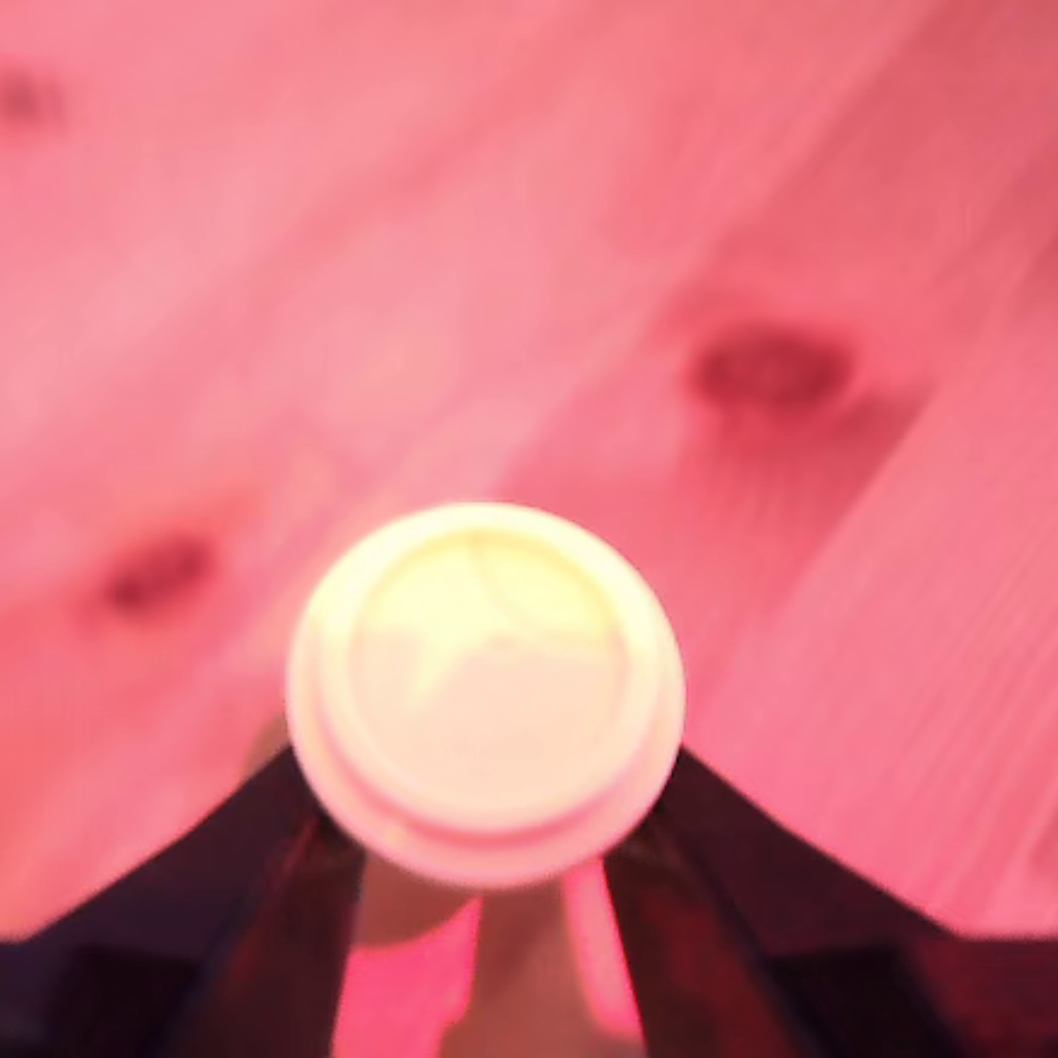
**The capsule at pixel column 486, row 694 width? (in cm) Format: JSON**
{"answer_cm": 3.5}

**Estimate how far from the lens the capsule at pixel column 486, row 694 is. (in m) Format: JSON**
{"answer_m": 0.094}

